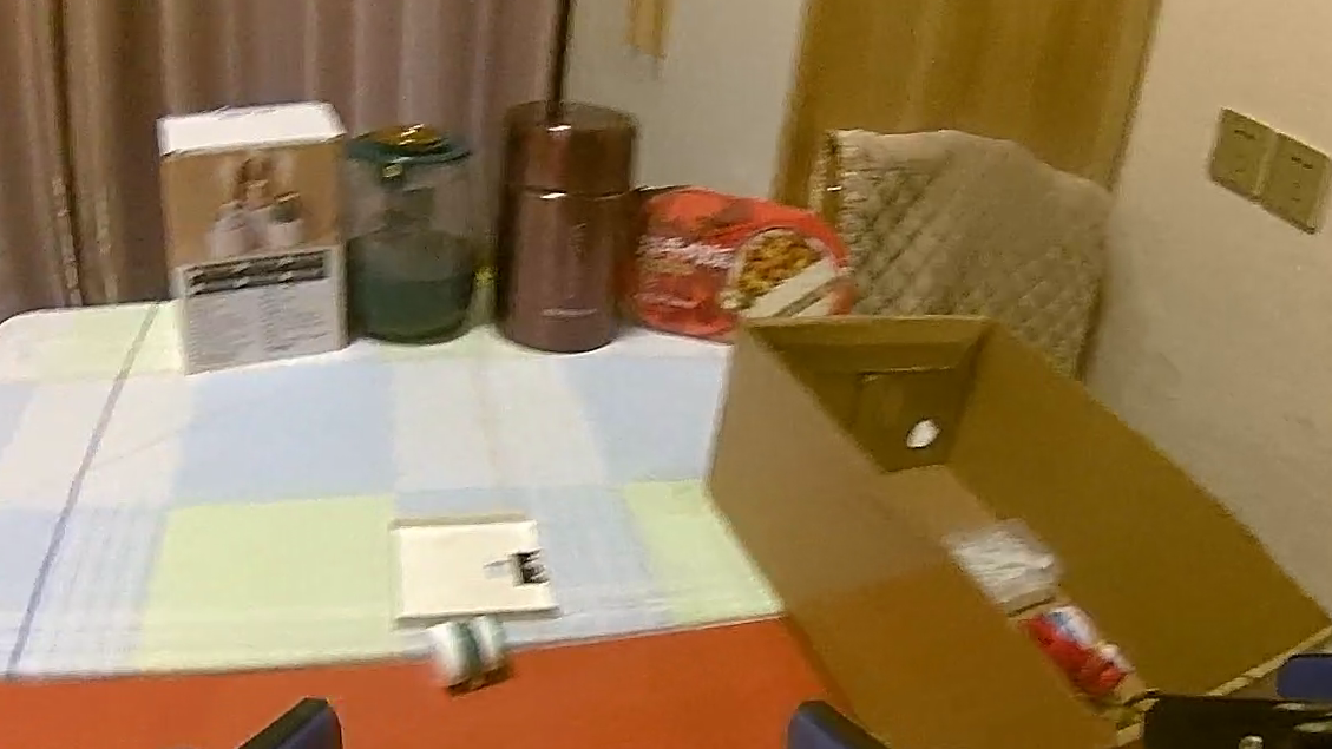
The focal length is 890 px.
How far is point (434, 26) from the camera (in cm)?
133.3
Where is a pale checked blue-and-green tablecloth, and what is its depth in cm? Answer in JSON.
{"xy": [261, 458], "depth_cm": 56.6}
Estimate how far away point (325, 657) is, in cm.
43.8
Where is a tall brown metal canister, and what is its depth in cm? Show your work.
Position in the image: (570, 222)
Edge pixels: (500, 222), (636, 232)
Span in the image = √((636 - 500)² + (232 - 222)²) = 136 px
Physical span ≈ 11.1 cm
Depth = focal length · physical span / span in the image = 890 · 11.1 / 136 = 72.6 cm
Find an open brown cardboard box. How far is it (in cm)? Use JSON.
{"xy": [839, 506], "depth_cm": 42.3}
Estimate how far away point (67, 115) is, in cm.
123.0
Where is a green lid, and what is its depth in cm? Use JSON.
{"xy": [412, 146], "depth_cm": 63.6}
